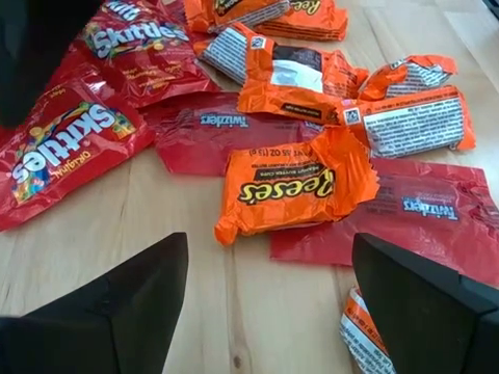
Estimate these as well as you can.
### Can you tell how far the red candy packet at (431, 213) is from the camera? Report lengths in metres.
Roughly 0.158 metres.

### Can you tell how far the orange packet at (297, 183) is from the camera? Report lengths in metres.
Roughly 0.155 metres.

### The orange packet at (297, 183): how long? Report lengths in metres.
Looks like 0.065 metres.

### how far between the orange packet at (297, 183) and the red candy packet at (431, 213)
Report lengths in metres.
I get 0.066 metres.

